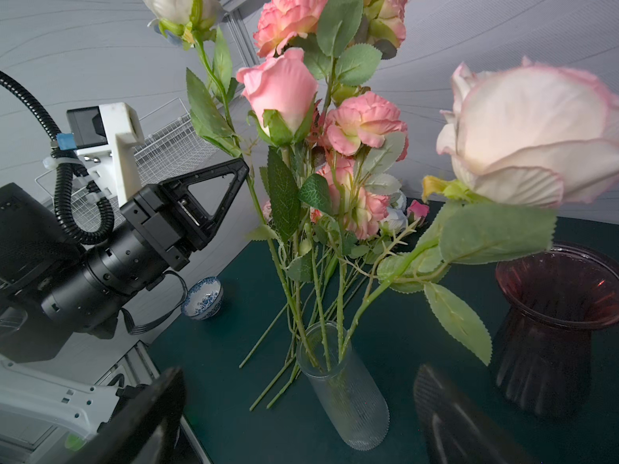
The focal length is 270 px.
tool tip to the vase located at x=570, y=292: 34.7 centimeters
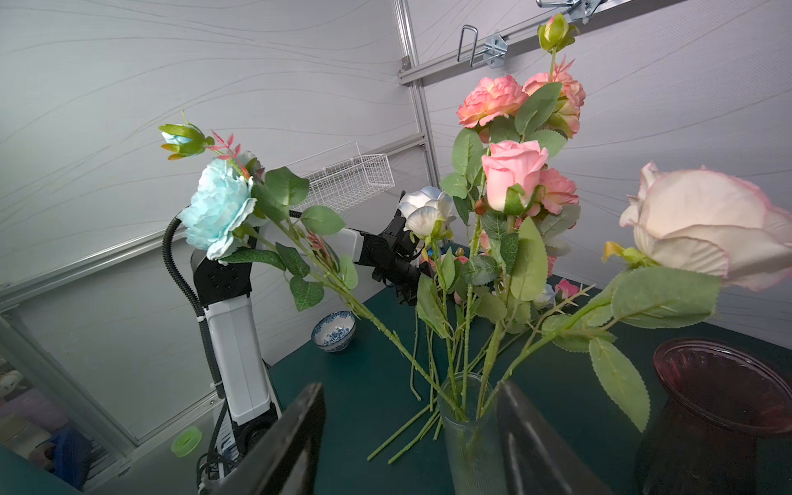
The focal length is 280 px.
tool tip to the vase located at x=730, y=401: 40.2 centimeters
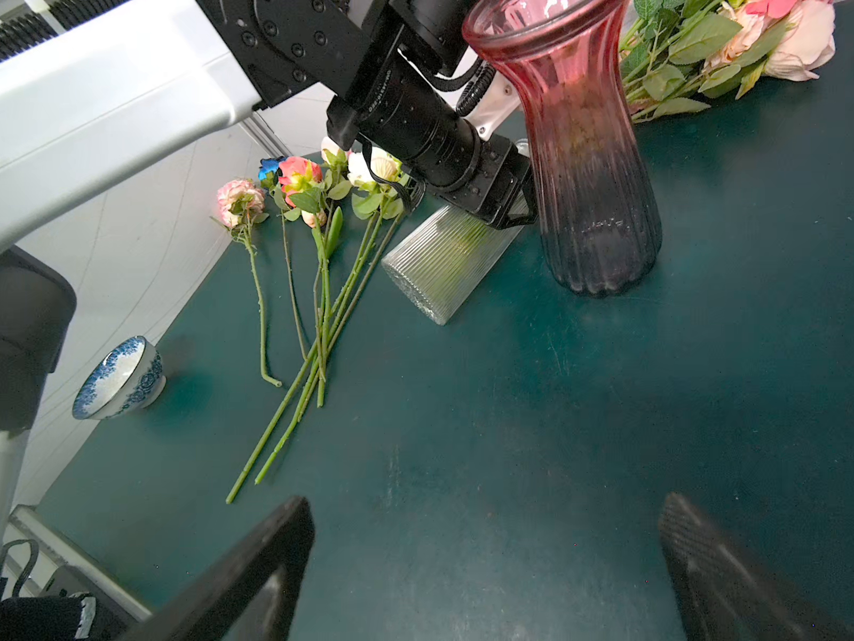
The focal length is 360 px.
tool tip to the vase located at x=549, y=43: 20.2 centimeters
